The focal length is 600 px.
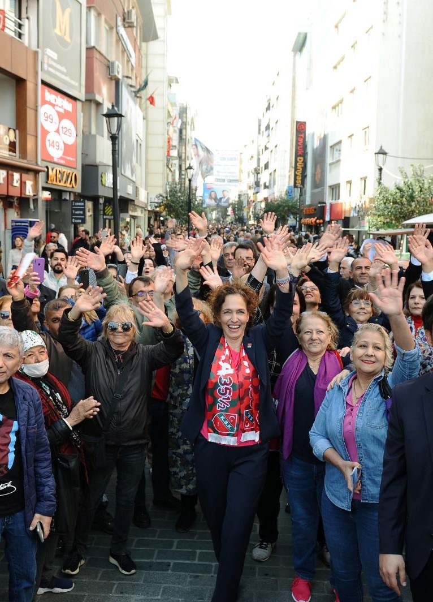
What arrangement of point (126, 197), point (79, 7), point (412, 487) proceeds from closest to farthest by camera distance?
point (412, 487) < point (79, 7) < point (126, 197)

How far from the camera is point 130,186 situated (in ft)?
126

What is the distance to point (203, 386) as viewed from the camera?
13.2 ft

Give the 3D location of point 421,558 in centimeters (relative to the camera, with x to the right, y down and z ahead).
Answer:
(87, 109, 253)

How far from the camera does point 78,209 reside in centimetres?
2075

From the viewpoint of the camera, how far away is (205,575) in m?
4.38

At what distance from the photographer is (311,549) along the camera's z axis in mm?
4242

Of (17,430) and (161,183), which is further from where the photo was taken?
(161,183)

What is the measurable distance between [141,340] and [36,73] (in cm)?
1766

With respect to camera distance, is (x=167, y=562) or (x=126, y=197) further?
(x=126, y=197)

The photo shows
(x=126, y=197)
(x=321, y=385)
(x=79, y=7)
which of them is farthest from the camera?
(x=126, y=197)

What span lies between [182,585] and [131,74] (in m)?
41.2

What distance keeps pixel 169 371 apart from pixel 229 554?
1904mm

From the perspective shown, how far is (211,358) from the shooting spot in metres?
4.11

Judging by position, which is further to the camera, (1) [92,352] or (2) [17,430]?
(1) [92,352]

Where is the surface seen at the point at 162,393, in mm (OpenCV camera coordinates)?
(-496, 850, 5477)

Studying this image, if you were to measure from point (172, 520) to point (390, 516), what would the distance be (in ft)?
10.2

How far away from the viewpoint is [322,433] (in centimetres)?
378

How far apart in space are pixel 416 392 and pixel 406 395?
0.05m

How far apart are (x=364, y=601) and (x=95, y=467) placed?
2149 mm

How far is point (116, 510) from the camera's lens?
15.0ft

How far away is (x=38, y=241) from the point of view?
1440cm

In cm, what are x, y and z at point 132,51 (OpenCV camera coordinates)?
(-548, -1631, 3891)
